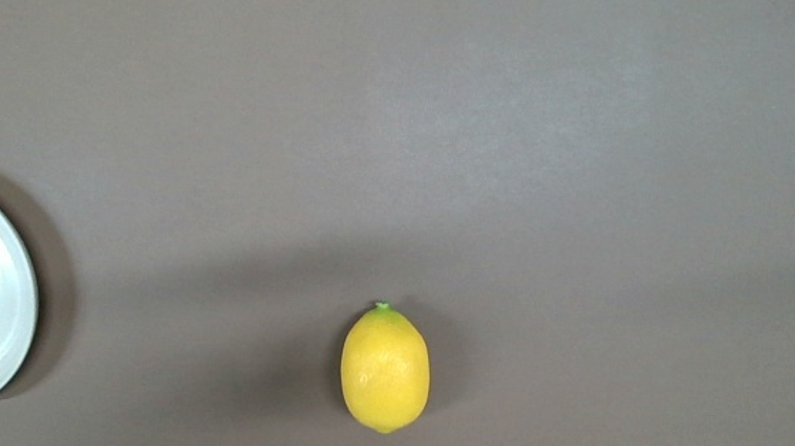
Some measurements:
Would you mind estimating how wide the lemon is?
approx. 6.1 cm
